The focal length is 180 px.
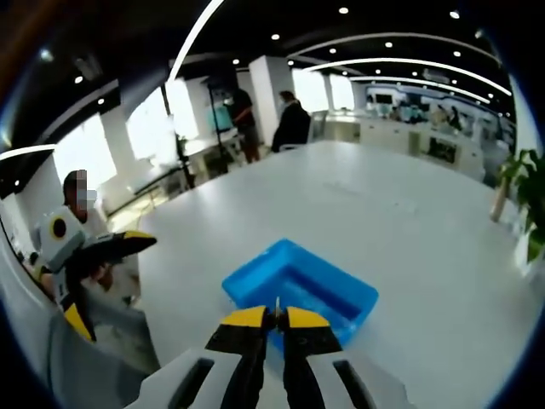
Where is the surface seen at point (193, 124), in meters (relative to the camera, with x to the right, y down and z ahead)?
(-1.840, -2.156, 3.416)

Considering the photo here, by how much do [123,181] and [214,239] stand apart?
4073 millimetres

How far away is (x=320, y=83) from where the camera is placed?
397.0 centimetres

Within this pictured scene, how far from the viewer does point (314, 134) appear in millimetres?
1569

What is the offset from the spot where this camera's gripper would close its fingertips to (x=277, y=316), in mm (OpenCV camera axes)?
(-2, -1, -23)

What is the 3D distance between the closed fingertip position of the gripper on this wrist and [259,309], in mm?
35

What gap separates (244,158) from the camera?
2597mm

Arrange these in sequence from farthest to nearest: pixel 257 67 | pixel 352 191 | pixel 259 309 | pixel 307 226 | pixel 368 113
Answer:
1. pixel 368 113
2. pixel 257 67
3. pixel 352 191
4. pixel 307 226
5. pixel 259 309

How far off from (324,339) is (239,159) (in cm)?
264.4

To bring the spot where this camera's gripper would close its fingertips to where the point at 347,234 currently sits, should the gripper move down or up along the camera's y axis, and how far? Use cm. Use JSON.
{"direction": "up", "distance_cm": 3.1}

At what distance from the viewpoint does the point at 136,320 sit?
8.55 inches

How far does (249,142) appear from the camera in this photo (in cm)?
244.4

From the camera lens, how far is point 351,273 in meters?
0.269

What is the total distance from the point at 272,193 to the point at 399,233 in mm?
378

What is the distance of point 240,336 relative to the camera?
0.217 ft

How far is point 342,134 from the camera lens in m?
2.913

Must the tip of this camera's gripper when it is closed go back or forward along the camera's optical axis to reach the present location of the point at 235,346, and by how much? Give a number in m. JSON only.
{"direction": "back", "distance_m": 0.067}

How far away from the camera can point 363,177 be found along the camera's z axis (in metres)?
0.558

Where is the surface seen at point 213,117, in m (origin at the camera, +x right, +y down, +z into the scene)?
(-0.653, -1.092, 1.629)

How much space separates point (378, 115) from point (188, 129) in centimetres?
478.3

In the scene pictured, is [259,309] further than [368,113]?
No

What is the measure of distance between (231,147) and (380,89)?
5077 mm

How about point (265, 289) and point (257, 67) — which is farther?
point (257, 67)

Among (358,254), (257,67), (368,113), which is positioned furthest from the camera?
(368,113)

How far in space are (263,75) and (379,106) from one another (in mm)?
3061

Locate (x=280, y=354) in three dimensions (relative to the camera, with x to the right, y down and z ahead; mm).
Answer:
(8, 170, 183)

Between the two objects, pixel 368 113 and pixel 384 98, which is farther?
pixel 368 113
